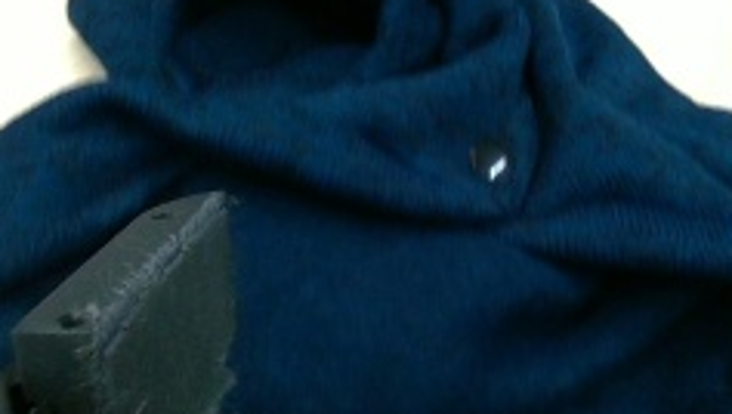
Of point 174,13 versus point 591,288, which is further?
point 174,13

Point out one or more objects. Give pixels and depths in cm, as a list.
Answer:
- dark blue knitted garment (427, 236): 14.8 cm

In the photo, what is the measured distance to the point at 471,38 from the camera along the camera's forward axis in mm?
186

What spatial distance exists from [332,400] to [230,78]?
0.104m

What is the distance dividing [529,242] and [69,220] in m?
0.097

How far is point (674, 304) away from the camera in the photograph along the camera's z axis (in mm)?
161

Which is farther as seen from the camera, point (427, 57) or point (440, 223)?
point (427, 57)

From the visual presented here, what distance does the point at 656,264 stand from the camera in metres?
0.148

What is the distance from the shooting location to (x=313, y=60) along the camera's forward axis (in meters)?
0.196

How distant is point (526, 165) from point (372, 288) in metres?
0.051

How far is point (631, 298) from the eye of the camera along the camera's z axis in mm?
160

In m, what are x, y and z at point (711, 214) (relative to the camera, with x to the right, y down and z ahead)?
(0.083, 0.002, 0.153)

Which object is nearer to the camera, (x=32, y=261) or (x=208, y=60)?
(x=32, y=261)

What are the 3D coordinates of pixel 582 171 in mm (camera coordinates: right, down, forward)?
(52, -9, 157)

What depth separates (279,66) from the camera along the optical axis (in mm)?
199

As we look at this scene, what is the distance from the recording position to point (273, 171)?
0.145 m

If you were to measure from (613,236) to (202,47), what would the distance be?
13.1 cm

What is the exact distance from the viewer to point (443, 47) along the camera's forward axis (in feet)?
0.625
